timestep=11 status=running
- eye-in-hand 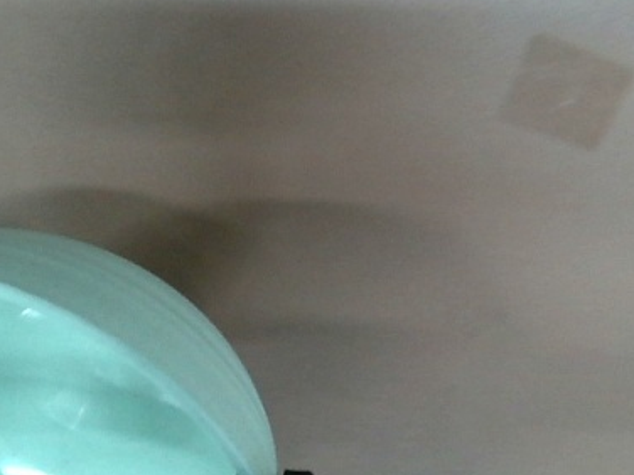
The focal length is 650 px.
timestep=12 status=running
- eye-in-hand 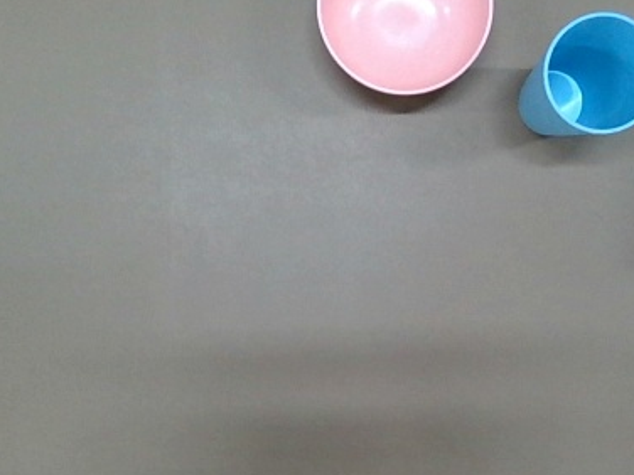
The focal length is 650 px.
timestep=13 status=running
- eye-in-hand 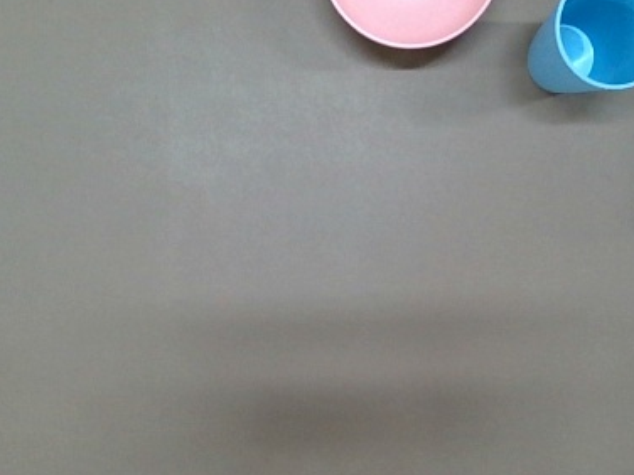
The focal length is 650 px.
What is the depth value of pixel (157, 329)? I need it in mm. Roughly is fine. Estimated at 557 millimeters.
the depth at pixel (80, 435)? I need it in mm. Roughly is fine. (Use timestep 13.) 564 millimeters or so.
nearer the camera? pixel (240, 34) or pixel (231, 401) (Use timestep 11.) Pixel (231, 401) is closest.
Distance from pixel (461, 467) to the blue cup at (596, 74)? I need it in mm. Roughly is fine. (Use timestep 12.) Somewhere around 348 millimeters.
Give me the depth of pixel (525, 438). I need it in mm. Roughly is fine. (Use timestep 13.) It's roughly 561 millimeters from the lens.
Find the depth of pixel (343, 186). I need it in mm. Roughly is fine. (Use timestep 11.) Close to 191 millimeters.
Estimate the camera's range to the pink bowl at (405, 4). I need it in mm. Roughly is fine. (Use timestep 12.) The pink bowl at (405, 4) sits about 546 millimeters away.
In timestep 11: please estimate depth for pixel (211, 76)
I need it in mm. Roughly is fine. I'd say 182 millimeters.
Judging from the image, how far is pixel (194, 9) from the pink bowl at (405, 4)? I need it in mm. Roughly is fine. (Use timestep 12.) It comes to 177 millimeters.
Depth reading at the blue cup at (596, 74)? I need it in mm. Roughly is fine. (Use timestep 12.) Its depth is about 524 millimeters.
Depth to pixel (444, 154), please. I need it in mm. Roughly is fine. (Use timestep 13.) Approximately 547 millimeters.
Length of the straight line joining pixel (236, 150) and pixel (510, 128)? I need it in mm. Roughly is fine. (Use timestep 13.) It comes to 228 millimeters.
